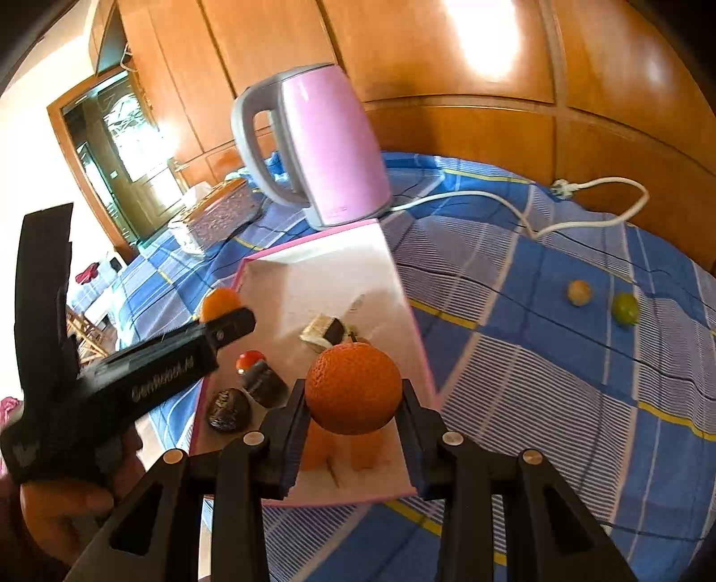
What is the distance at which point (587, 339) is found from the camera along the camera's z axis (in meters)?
0.184

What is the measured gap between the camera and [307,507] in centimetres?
15.4

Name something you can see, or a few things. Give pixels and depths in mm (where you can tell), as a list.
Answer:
- green fruit (625, 308)
- tan fruit (580, 293): 200 mm

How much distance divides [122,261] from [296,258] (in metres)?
2.150

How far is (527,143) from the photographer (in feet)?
0.998

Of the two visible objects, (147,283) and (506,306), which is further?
(147,283)

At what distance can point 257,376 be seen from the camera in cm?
20.0

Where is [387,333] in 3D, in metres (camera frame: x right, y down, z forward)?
(0.031, 0.019, 0.240)

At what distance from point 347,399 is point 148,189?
175.80 inches

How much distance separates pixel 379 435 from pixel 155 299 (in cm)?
46.9

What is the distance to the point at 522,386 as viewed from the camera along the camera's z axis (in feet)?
0.586

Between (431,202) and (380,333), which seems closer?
(380,333)

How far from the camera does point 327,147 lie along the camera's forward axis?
0.978ft

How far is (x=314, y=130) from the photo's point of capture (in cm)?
28.2

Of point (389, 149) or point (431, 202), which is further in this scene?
point (389, 149)

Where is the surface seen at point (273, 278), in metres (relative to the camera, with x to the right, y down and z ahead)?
(-0.101, -0.044, 0.345)

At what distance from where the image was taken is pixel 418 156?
16.53 inches
